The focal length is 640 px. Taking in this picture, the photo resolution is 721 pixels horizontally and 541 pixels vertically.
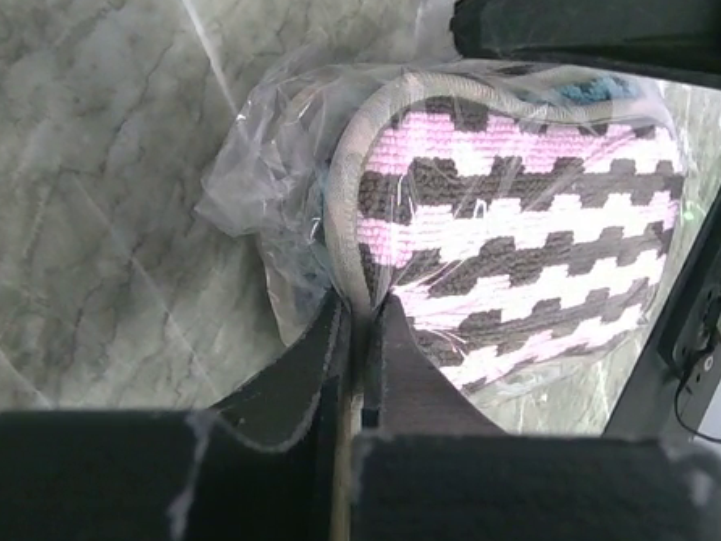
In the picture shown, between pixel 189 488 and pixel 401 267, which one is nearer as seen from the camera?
pixel 189 488

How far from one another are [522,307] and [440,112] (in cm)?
6.1

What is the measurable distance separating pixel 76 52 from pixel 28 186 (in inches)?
1.22

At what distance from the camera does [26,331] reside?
146 millimetres

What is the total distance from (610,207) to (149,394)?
13.8cm

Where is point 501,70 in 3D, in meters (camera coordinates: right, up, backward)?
(0.040, 0.057, -0.174)

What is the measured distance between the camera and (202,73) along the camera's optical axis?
15.6cm

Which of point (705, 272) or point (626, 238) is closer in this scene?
point (626, 238)

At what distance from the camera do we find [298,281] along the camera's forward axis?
0.149 metres

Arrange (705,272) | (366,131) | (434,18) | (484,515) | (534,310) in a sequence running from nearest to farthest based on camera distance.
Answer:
1. (484,515)
2. (366,131)
3. (534,310)
4. (434,18)
5. (705,272)

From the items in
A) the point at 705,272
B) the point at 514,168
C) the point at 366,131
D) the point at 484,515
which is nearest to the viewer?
the point at 484,515

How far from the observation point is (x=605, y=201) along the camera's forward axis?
0.177 meters

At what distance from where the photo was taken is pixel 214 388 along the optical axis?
0.181 metres

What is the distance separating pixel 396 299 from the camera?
13.9 cm

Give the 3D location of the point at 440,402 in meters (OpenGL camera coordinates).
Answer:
(0.011, -0.017, -0.084)

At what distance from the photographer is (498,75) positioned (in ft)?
0.528

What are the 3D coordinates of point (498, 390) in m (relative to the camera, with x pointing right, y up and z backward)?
(0.039, -0.034, -0.180)

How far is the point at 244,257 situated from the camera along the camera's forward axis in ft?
0.580

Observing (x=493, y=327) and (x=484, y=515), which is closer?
(x=484, y=515)

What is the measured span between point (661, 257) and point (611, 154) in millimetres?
53

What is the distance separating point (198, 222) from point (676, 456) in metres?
0.147

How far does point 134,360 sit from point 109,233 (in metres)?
0.034

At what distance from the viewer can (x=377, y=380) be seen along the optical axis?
9.4 centimetres
